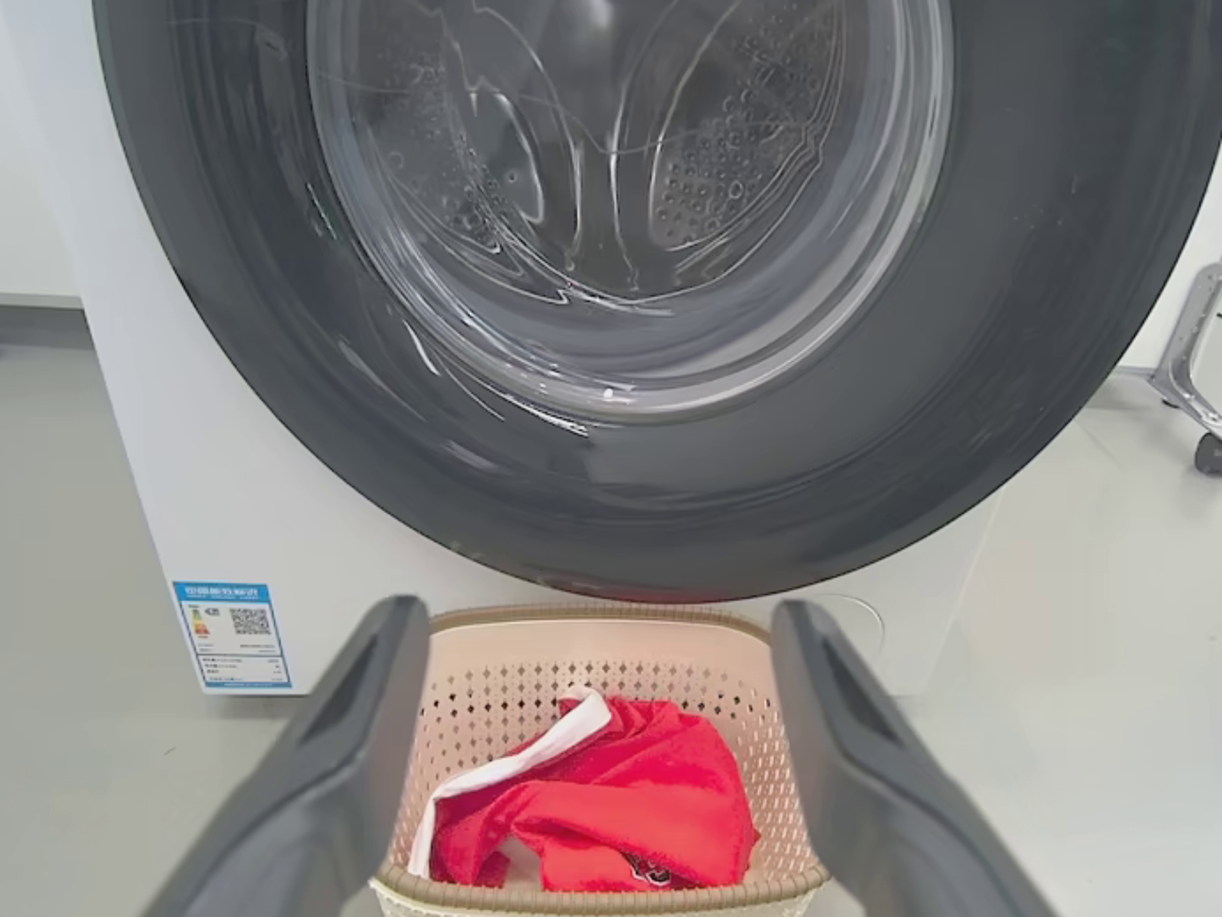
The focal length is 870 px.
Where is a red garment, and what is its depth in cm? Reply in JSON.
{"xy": [634, 822], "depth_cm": 51.7}
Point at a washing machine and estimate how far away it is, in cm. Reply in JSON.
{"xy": [626, 186], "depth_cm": 50.1}
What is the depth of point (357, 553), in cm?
60.4
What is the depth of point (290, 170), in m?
0.46
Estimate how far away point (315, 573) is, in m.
0.61
